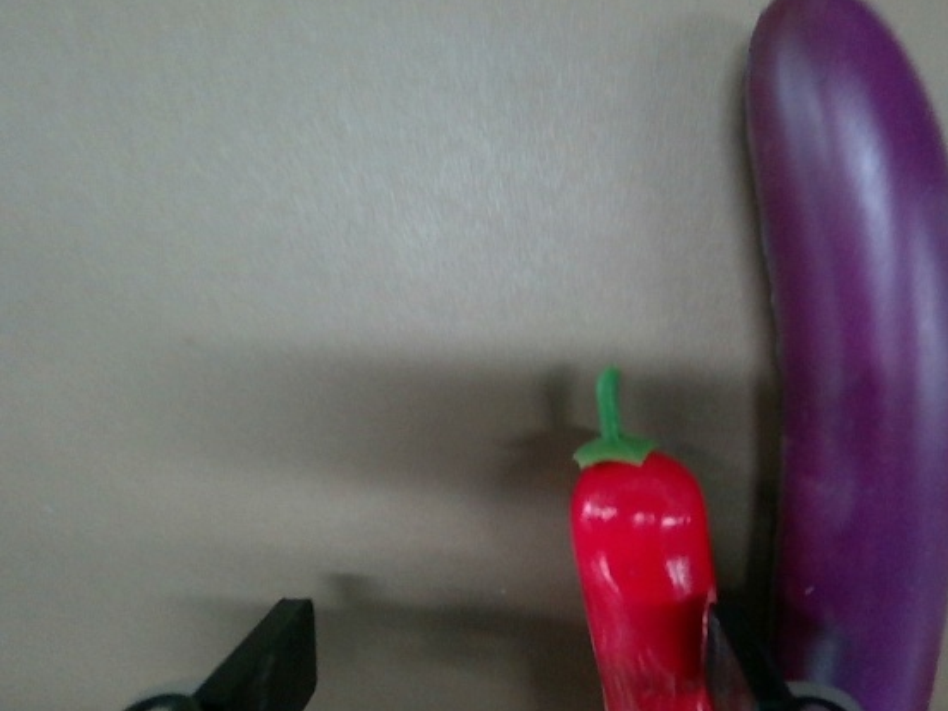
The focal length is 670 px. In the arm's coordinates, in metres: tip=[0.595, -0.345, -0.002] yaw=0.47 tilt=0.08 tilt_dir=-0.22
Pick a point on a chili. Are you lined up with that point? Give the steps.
Chili: pixel (643, 607)
Spot straight below the gripper: (513, 608)
Offset right in the image ≈ 0.028 m
Offset up in the image ≈ 0.011 m
Image right, in the arm's axes = (cos(yaw), sin(yaw)) = (cos(0.47), sin(0.47)) = (0.892, 0.453)
Image up, in the arm's axes = (-sin(yaw), cos(yaw)) = (-0.453, 0.892)
Move = offset right × image right + offset up × image up = 0.028 × (0.892, 0.453) + 0.011 × (-0.453, 0.892) = (0.020, 0.022) m
Goal = tip + move = (0.595, -0.345) + (0.020, 0.022) = (0.615, -0.323) m
Length of the move = √(0.020² + 0.022²) = 0.030 m
Lined up (within 0.02 m)? 0.030 ≥ 0.02, so no
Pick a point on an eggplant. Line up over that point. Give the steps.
Eggplant: pixel (871, 358)
Spot straight below the gripper: (513, 608)
Offset right in the image ≈ 0.076 m
Offset up in the image ≈ 0.065 m
Image right, in the arm's axes = (cos(yaw), sin(yaw)) = (cos(0.47), sin(0.47)) = (0.892, 0.453)
Image up, in the arm's axes = (-sin(yaw), cos(yaw)) = (-0.453, 0.892)
Move = offset right × image right + offset up × image up = 0.076 × (0.892, 0.453) + 0.065 × (-0.453, 0.892) = (0.038, 0.092) m
Goal = tip + move = (0.595, -0.345) + (0.038, 0.092) = (0.633, -0.253) m
Length of the move = √(0.038² + 0.092²) = 0.100 m
Lined up already (within 0.02 m)? 0.100 ≥ 0.02, so no
